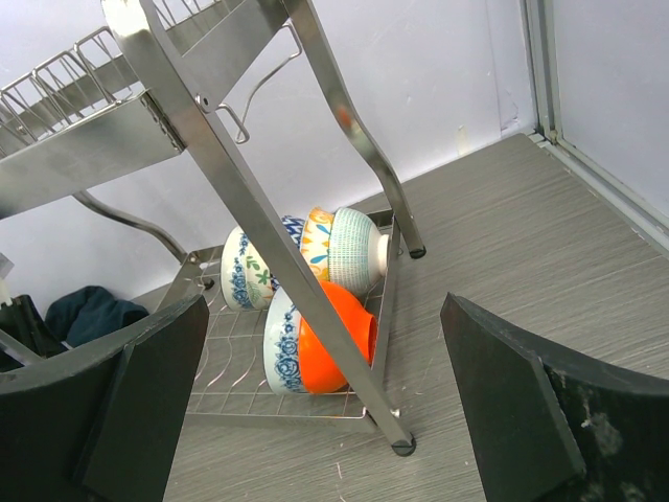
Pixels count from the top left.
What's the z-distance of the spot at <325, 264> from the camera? Roughly 17.7 in
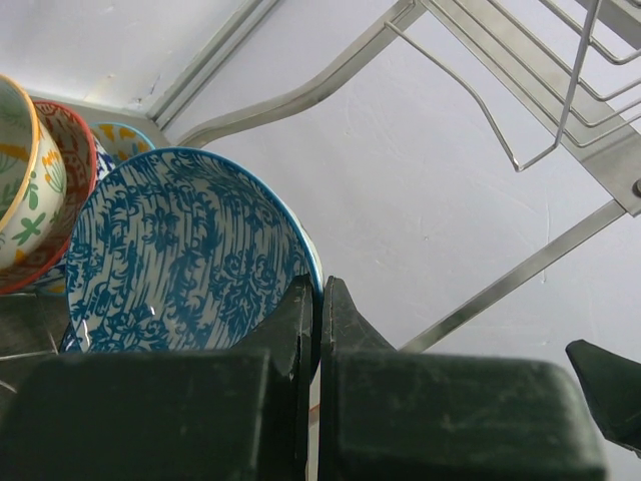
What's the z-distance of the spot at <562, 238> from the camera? Roughly 8.9 in
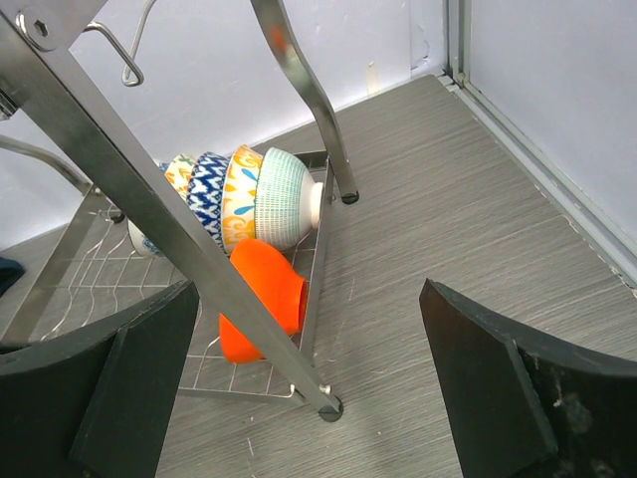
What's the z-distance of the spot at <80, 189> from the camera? Roughly 23.0 in
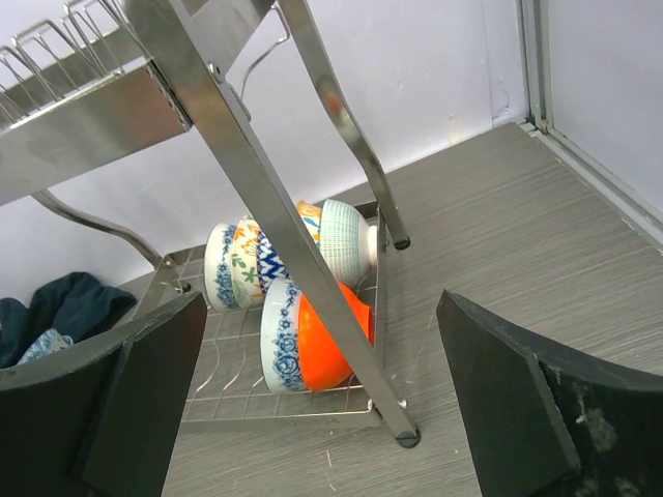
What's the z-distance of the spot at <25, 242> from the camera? Roughly 29.2 in
